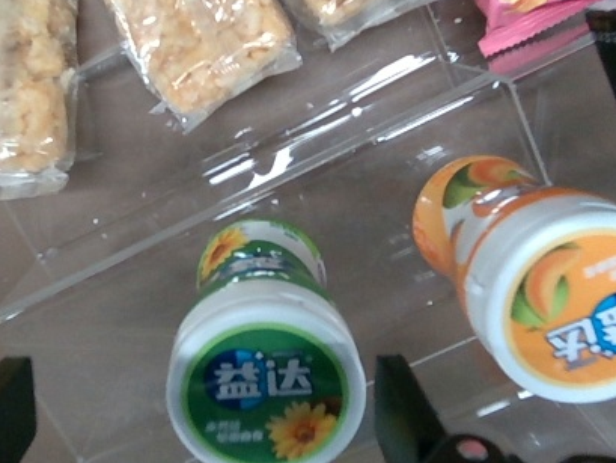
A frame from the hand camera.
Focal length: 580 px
Sweeping your eyes right to left across the picture, which one do you see second, the green gum located at x=265, y=370 or the orange gum located at x=555, y=275?
the green gum
If this photo were printed on thin paper and viewed from the back against a light, which side would the orange gum located at x=555, y=275 be on, right or left?
left
If a horizontal line sweeps down the photo from its top edge, which would it touch first, the green gum located at x=265, y=370 or the orange gum located at x=555, y=275?
the orange gum
